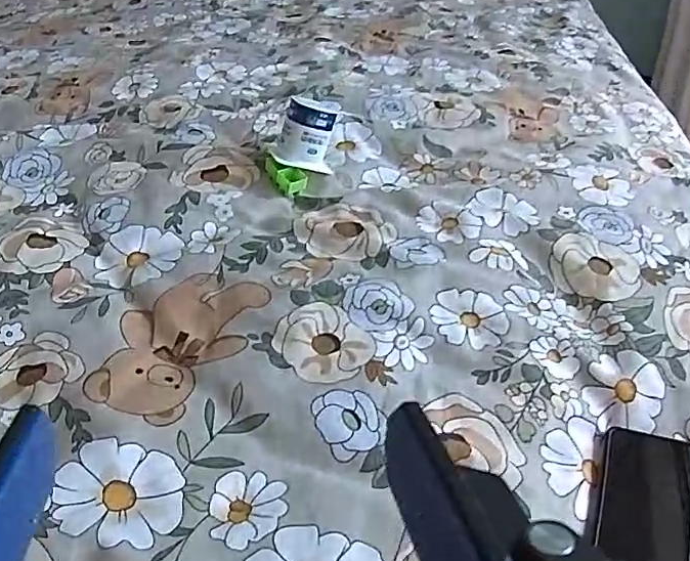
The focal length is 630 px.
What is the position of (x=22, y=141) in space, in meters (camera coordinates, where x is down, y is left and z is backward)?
(-0.167, 0.380, -0.666)

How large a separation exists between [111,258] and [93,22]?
739mm

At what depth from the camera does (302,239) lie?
21.81 inches

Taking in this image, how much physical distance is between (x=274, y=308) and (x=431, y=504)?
38.1cm

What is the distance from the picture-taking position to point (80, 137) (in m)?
0.69

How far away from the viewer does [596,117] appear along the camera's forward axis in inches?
30.63

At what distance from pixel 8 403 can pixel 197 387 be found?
0.445 ft

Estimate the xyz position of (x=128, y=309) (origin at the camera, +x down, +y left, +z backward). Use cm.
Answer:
(2.4, 16.9, -47.4)

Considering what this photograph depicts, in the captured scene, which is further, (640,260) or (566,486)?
(640,260)

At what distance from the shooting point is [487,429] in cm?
41.4

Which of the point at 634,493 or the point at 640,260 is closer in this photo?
the point at 634,493

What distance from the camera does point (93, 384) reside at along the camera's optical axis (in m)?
0.40

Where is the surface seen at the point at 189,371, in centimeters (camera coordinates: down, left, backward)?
(6.5, 10.8, -43.2)

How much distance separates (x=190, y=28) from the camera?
0.98 meters

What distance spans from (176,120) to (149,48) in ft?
0.97

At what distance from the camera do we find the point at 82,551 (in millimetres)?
305

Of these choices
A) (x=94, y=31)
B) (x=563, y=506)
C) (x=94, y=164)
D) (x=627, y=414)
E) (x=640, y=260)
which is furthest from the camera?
(x=94, y=31)

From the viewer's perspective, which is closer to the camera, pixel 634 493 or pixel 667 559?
pixel 667 559

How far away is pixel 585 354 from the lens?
0.47 meters

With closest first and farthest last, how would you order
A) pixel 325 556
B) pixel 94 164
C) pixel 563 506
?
pixel 325 556
pixel 563 506
pixel 94 164

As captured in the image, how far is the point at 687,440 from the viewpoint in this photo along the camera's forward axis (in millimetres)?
413

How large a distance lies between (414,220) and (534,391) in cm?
20.8

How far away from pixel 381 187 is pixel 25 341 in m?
0.37
